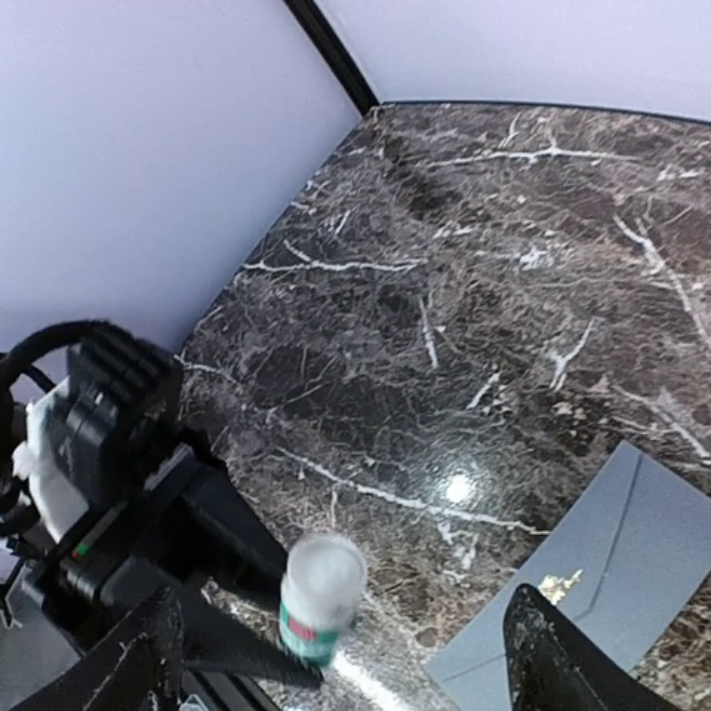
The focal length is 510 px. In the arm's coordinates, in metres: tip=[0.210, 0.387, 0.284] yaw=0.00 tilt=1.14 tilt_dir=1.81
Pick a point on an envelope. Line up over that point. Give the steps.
Envelope: pixel (633, 548)
Going straight down, the gripper lands at: (533, 646)
Offset right in the picture ~ 0.078 m
Offset up in the picture ~ 0.052 m
Picture right, in the arm's axes = (cos(yaw), sin(yaw)) = (cos(0.00), sin(0.00)) = (1.000, 0.000)
Picture up, in the arm's axes = (-sin(yaw), cos(yaw)) = (0.000, 1.000)
Move = offset right * picture right + offset up * picture up = 0.078 * (1.000, 0.000) + 0.052 * (0.000, 1.000) = (0.078, 0.052) m
New position = tip + move = (0.210, 0.387) + (0.078, 0.052) = (0.288, 0.439) m
Length of the move = sqrt(0.078**2 + 0.052**2) = 0.094 m
Lined up before moving (within 0.02 m)? 0.094 >= 0.02, so no
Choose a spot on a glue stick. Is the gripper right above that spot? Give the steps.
Glue stick: pixel (323, 581)
Going straight down, the gripper lands at: (533, 646)
Offset right in the picture ~ -0.019 m
Offset up in the picture ~ 0.013 m
Picture right, in the arm's axes = (cos(yaw), sin(yaw)) = (cos(0.00), sin(0.00)) = (1.000, 0.000)
Picture up, in the arm's axes = (-sin(yaw), cos(yaw)) = (0.000, 1.000)
Move = offset right * picture right + offset up * picture up = -0.019 * (1.000, 0.000) + 0.013 * (0.000, 1.000) = (-0.019, 0.013) m
New position = tip + move = (0.210, 0.387) + (-0.019, 0.013) = (0.191, 0.400) m
Length of the move = sqrt((-0.019)**2 + 0.013**2) = 0.023 m
Lined up (within 0.02 m)? 0.023 >= 0.02, so no
